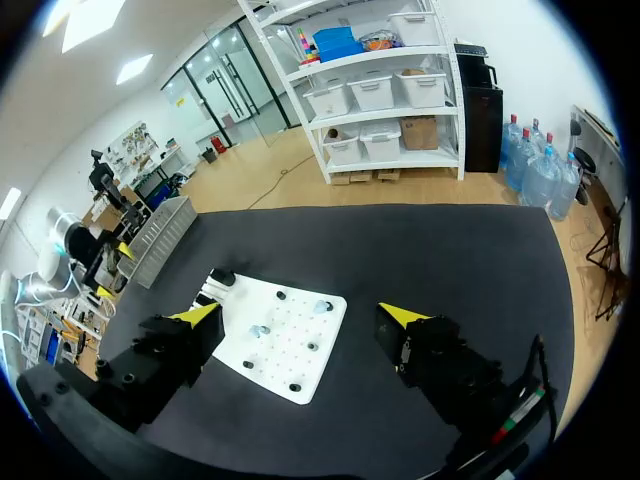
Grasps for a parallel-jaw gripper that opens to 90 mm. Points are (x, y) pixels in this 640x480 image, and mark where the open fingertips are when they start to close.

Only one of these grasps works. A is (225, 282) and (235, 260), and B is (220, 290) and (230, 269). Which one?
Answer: B

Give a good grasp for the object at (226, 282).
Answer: [[217, 291], [231, 267]]

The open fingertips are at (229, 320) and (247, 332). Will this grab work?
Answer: No

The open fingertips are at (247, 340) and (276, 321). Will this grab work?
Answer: Yes

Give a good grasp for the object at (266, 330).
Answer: [[258, 321], [265, 342]]

